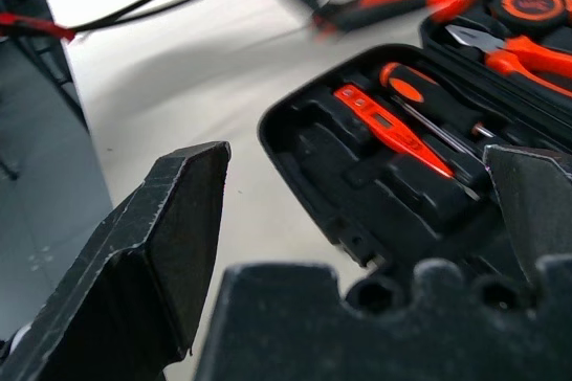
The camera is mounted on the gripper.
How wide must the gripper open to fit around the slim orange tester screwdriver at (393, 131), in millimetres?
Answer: My estimate is 18 millimetres.
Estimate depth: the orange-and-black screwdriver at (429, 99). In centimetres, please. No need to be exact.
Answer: Approximately 27 centimetres.
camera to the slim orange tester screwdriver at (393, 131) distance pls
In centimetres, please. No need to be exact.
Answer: Maybe 26 centimetres.
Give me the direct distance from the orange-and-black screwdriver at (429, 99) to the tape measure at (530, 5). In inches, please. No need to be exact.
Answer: Estimated: 5 inches.
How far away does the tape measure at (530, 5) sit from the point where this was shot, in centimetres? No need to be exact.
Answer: Close to 31 centimetres.
